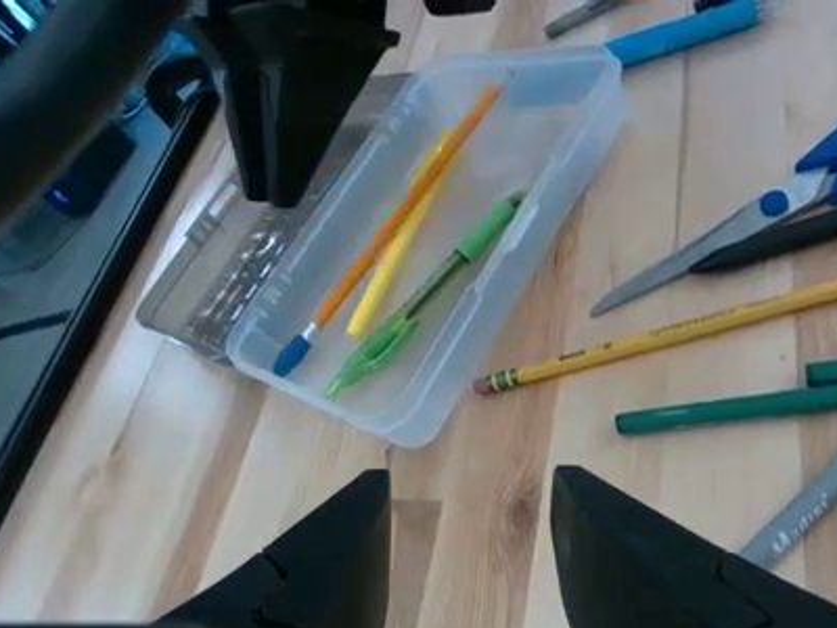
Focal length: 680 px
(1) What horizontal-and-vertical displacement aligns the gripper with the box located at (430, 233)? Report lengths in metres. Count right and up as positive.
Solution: (-0.002, +0.005)
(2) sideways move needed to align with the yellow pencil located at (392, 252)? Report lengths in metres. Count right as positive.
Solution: -0.022
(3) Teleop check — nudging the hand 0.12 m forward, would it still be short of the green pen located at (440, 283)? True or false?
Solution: True.
